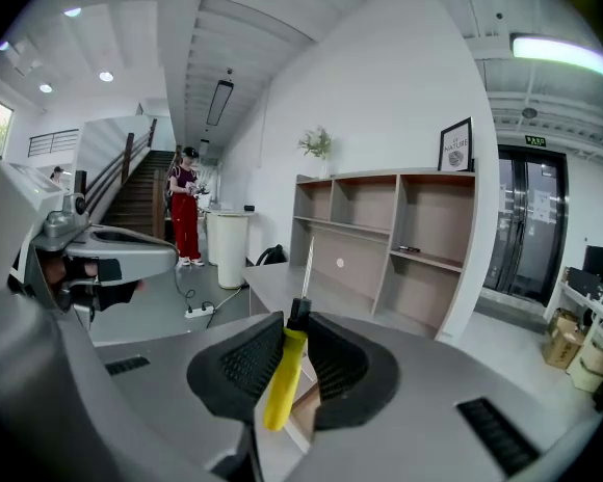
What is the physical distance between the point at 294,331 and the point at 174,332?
3.908 feet

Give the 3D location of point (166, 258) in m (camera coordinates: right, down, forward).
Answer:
(-0.127, 0.017, 0.120)

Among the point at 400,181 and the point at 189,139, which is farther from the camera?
the point at 189,139

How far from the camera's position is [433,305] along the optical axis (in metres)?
0.501

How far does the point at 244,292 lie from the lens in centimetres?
144.2

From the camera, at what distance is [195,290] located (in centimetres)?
130.6

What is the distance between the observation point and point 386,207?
0.655 meters

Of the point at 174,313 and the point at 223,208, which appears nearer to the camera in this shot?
the point at 174,313

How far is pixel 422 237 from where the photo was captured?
1.768 ft

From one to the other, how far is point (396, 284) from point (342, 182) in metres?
0.543

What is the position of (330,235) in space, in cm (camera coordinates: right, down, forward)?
(17.2, -3.4, 93.1)

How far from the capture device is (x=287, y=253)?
1.307 metres

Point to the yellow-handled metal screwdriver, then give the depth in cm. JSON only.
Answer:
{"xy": [283, 377], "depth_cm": 10.0}

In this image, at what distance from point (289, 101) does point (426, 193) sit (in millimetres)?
1477

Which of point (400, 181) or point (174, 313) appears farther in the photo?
point (174, 313)

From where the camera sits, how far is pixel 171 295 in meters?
1.130

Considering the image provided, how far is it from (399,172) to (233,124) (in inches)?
138.47

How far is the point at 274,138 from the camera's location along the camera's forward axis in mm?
1426
